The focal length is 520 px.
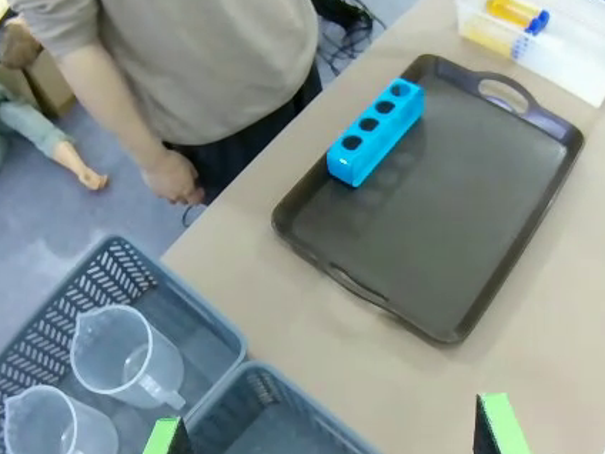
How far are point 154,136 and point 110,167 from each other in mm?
1335

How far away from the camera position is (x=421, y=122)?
74.1 cm

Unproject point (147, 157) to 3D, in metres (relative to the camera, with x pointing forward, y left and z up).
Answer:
(0.817, 0.251, 0.116)

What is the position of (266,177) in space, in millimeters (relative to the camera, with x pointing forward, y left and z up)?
(728, 51, 70)

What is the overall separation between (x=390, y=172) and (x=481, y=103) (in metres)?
0.196

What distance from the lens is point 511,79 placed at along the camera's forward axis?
2.392 feet

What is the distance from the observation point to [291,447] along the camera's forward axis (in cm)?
53.5

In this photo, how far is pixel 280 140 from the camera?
2.489 ft

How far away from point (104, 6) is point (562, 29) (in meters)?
0.767

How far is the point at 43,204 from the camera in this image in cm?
198.9

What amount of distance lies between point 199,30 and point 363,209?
1.098 ft

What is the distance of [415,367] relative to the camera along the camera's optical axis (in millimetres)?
570

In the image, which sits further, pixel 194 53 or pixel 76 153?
pixel 76 153

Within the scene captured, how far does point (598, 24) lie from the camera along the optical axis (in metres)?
0.797

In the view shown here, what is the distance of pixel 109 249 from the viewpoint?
1.846 ft

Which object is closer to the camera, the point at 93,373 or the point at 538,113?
the point at 93,373

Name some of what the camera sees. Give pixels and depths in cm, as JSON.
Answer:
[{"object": "blue rack", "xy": [375, 132], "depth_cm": 66.6}, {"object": "dark tray", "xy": [438, 209], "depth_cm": 66.3}, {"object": "white bin", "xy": [581, 46], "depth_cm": 79.8}]

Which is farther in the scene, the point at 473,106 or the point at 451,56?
the point at 451,56
